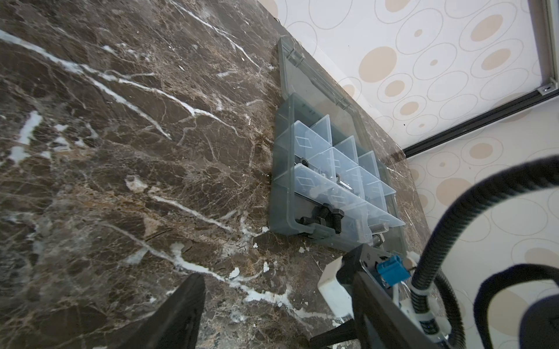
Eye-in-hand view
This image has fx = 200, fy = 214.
> The spot at pixel (329, 106) and the spot at pixel (228, 31): which of them is farther from the lens?
a. the spot at pixel (228, 31)
b. the spot at pixel (329, 106)
b
> how far is the spot at pixel (352, 171) from the spot at pixel (250, 282) in real life
a. 19.6 inches
b. 9.2 inches
b
> Tell me if the spot at pixel (352, 171) is farther away than the spot at pixel (371, 326).
a. Yes
b. No
a
> Answer this for the image: the spot at pixel (80, 101) closer to the camera than the spot at pixel (487, 83)?
a. Yes
b. No
a
> Say the depth of the spot at pixel (250, 282).
a. 12.9 inches
b. 8.1 inches
b
